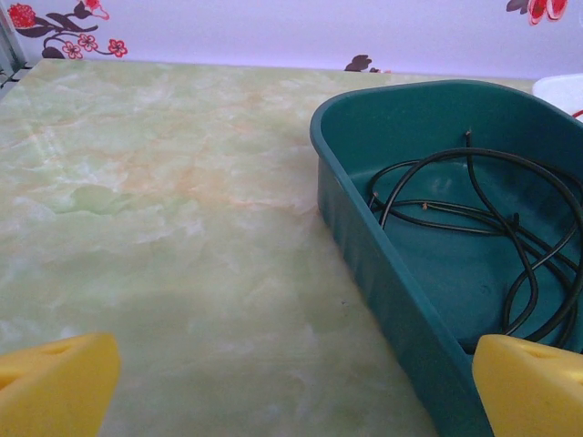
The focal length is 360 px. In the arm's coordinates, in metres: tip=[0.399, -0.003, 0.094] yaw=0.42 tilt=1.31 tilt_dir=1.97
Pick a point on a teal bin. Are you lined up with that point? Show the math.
Teal bin: at (434, 286)
Where the gripper would land if it went straight down: (280, 423)
Offset right in the picture ≈ 0.084 m
Offset up in the picture ≈ 0.072 m
Picture right, in the arm's axes = (cos(yaw), sin(yaw)) = (cos(0.42), sin(0.42)) = (0.913, 0.408)
Picture up, in the arm's axes = (-sin(yaw), cos(yaw)) = (-0.408, 0.913)
Move = offset right × picture right + offset up × picture up = 0.084 × (0.913, 0.408) + 0.072 × (-0.408, 0.913) = (0.047, 0.100) m
New position = tip + move = (0.399, -0.003) + (0.047, 0.100) = (0.446, 0.097) m
Distance to move = √(0.047² + 0.100²) = 0.110 m
Lined up (within 0.02 m)? 0.110 ≥ 0.02, so no
